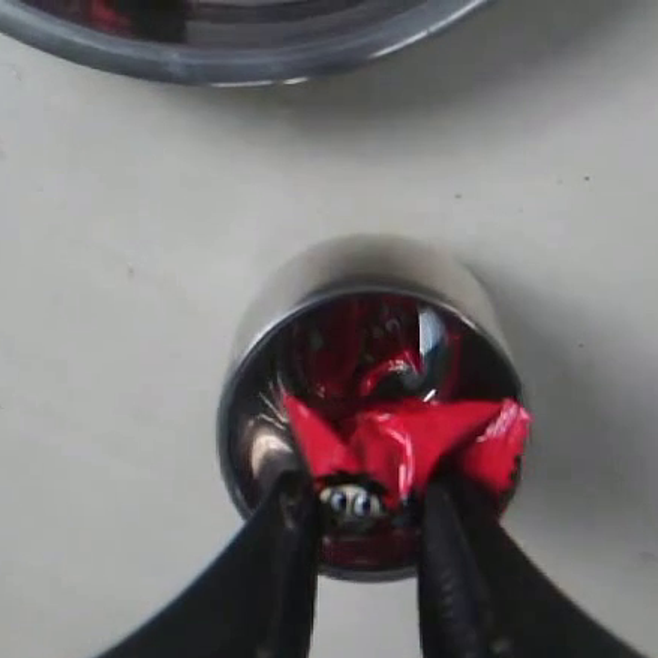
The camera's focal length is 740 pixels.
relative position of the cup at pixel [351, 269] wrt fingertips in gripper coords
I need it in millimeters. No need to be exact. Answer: 4mm to the left, 29mm up and 51mm forward
